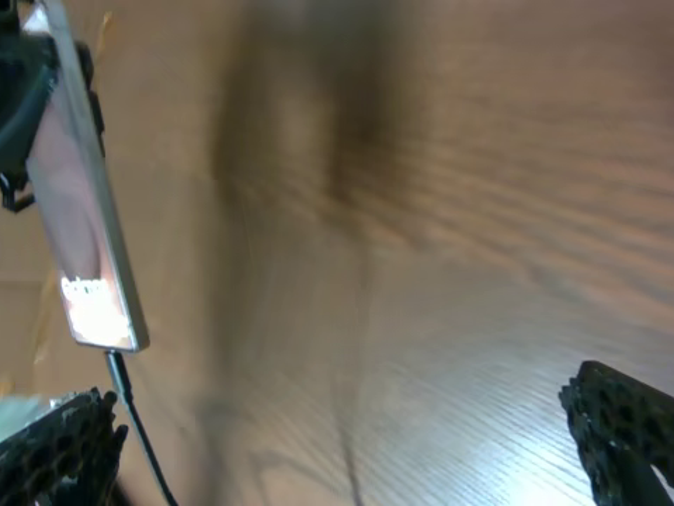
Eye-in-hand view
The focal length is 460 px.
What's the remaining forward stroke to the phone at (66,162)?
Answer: About 0.131 meters.
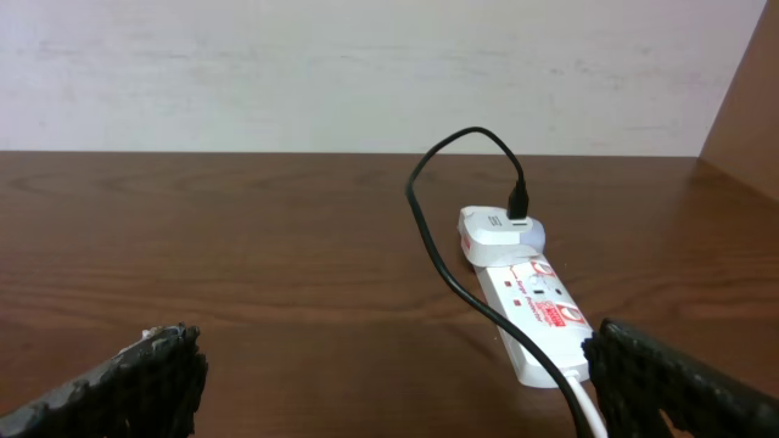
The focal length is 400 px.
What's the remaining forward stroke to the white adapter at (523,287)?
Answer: About 0.194 meters.
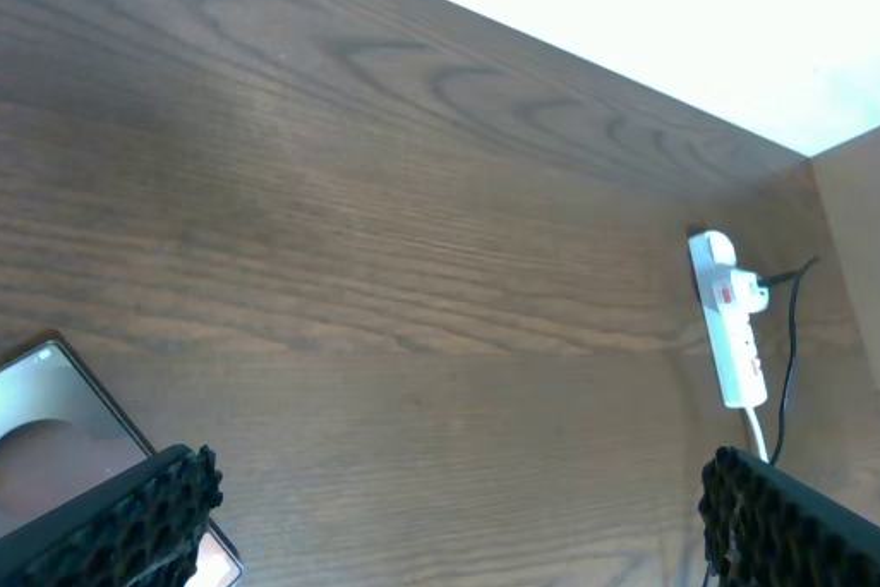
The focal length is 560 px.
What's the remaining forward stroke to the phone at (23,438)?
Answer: About 0.137 meters.
